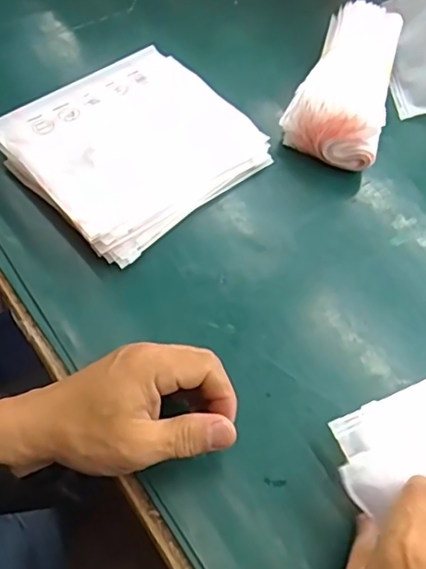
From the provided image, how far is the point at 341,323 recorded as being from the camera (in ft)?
1.521

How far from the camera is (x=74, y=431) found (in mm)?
334

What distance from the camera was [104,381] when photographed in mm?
343

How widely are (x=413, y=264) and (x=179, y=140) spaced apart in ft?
0.760

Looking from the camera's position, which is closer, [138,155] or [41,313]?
[41,313]

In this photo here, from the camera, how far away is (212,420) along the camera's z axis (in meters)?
0.355

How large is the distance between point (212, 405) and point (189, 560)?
3.93 inches

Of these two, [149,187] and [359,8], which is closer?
[149,187]

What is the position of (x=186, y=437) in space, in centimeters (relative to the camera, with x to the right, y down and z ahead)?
(-1.6, 9.0, 34.7)

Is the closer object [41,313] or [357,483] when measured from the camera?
[357,483]

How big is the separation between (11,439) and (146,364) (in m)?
0.089

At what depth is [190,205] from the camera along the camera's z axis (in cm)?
49.9

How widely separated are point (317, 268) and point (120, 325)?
172 millimetres

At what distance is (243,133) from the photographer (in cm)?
54.3

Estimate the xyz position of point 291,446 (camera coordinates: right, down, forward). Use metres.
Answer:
(0.054, 0.113, 0.414)

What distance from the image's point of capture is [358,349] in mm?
454

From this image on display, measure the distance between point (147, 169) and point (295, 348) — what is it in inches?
7.67

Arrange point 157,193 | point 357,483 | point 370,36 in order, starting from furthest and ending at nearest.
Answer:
point 370,36 > point 157,193 > point 357,483

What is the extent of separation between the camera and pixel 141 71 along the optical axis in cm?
54.8

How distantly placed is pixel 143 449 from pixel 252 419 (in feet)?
0.347

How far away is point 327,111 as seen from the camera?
0.506 m

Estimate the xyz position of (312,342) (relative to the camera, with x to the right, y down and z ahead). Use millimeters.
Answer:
(76, 44, 452)

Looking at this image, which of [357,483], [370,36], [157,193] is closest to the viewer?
[357,483]
